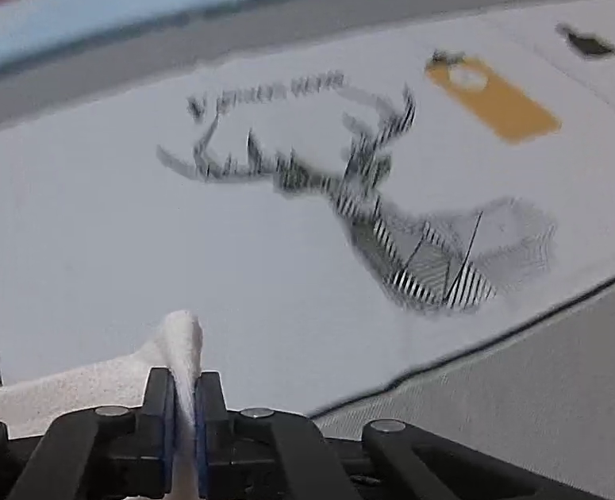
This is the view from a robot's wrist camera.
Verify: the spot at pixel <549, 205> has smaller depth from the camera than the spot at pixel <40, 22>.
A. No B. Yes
B
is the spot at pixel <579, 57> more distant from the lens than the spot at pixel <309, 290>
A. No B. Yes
B
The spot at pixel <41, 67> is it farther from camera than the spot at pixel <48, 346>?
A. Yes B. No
A
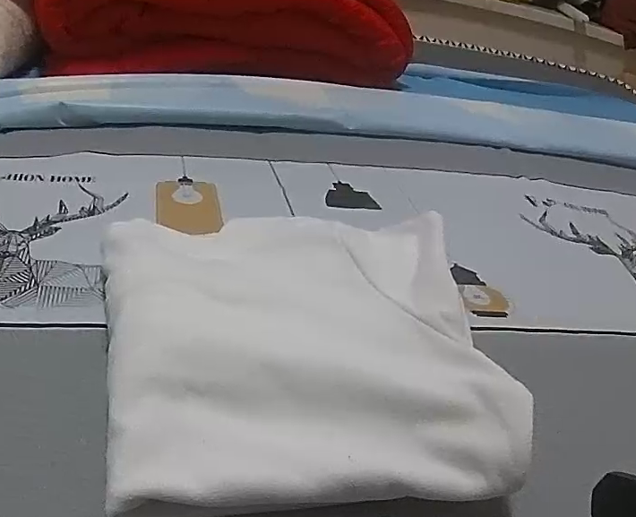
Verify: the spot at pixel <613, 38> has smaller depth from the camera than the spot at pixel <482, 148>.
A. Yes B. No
B
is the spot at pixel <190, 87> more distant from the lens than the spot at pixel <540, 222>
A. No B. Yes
B
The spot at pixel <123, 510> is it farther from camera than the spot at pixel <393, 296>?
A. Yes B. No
B
